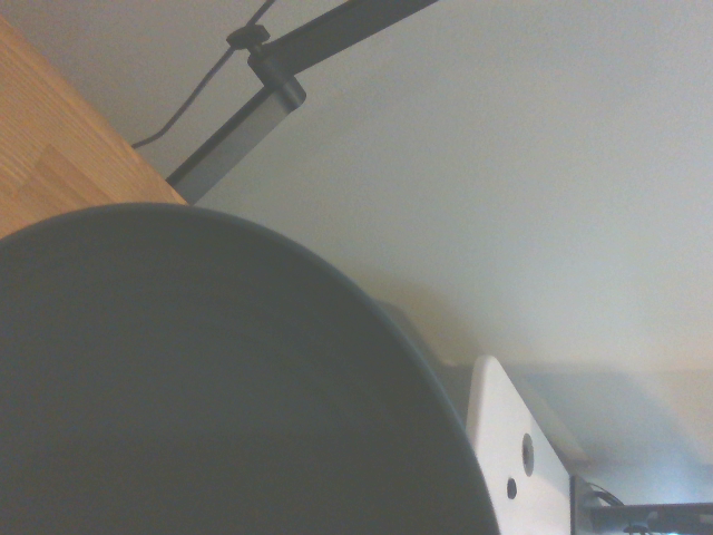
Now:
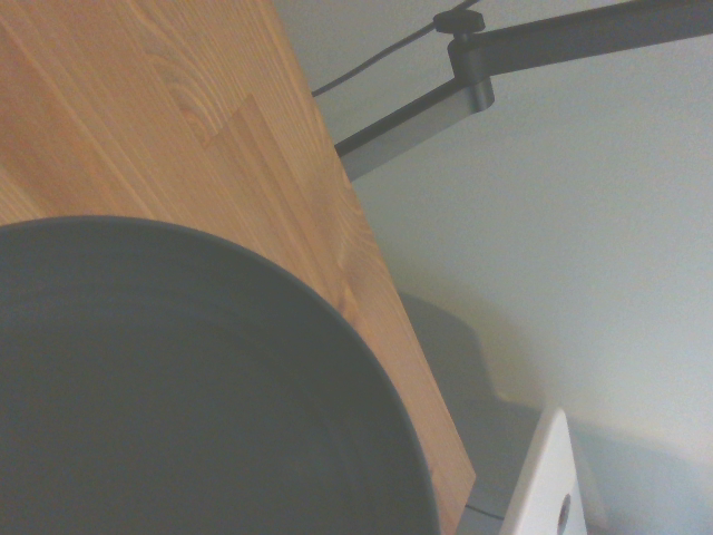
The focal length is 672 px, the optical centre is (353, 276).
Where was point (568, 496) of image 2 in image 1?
[527, 436]
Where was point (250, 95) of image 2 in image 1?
[48, 145]
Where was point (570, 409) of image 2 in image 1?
[511, 356]
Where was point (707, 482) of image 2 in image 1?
[653, 388]
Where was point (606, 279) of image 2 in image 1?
[491, 227]
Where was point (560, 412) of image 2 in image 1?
[492, 359]
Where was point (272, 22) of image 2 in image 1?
[53, 79]
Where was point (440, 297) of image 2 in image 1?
[361, 284]
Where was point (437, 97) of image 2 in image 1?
[253, 105]
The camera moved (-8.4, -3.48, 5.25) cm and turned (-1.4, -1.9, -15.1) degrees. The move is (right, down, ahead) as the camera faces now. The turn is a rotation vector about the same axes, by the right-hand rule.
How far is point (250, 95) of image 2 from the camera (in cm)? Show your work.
Match in image 1: (48, 145)
Lens distortion: small
Without the rotation = (48, 145) rotated by (1.4, 1.9, 15.1) degrees = (119, 58)
Parallax in x = 119 - 250 = -131 px
Pixels from centre = 119 - 353 = -234 px
Depth = (focal length * move right - pixels from centre * move ahead) / parallax = (672 * (-8.4) - (-234) * 5.25) / (-131) = (-5644.8 - (-1228.5)) / (-131) = -4416.3 / (-131) = 33.7 cm
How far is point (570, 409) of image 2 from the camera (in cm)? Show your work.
Match in image 1: (511, 356)
Lens distortion: small
Without the rotation = (511, 356) rotated by (1.4, 1.9, 15.1) degrees = (510, 382)
Parallax in x = 510 - 570 = -60 px
Pixels from centre = 510 - 353 = 157 px
Depth = (focal length * move right - pixels from centre * move ahead) / parallax = (672 * (-8.4) - 157 * 5.25) / (-60) = (-5644.8 - 824.25) / (-60) = -6469.05 / (-60) = 107.8 cm
